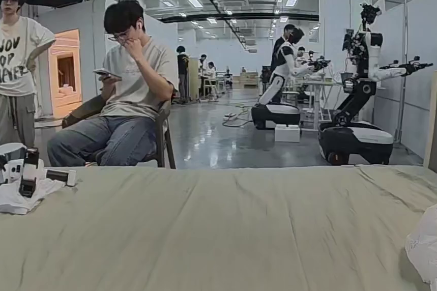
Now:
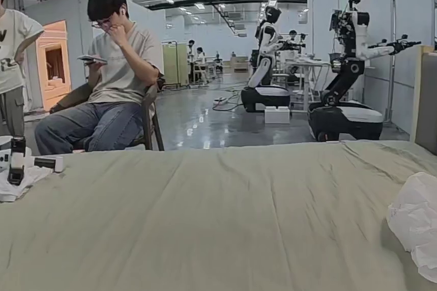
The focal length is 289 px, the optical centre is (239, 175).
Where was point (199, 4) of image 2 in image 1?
[211, 19]
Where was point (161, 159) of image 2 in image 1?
[176, 179]
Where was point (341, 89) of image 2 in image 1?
[352, 109]
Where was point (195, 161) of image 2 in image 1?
[211, 181]
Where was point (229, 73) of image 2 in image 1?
[239, 89]
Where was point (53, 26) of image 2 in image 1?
[66, 34]
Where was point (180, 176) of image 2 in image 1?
[197, 197]
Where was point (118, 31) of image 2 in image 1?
[134, 45]
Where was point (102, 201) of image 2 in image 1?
[117, 221]
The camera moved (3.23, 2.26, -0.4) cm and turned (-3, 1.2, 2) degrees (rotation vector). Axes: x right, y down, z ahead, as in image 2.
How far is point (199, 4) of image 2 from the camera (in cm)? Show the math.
Same point in image 1: (211, 19)
Lens distortion: too large to triangulate
Depth by eye ≈ 664.0 cm
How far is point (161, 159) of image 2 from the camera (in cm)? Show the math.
Same point in image 1: (176, 179)
Lens distortion: small
With the camera's turn undone = (176, 179) rotated by (3, -1.2, -2) degrees = (170, 166)
Disparity in x = 170 - 161 = 9 px, too small to triangulate
Depth by eye ≈ 93.5 cm
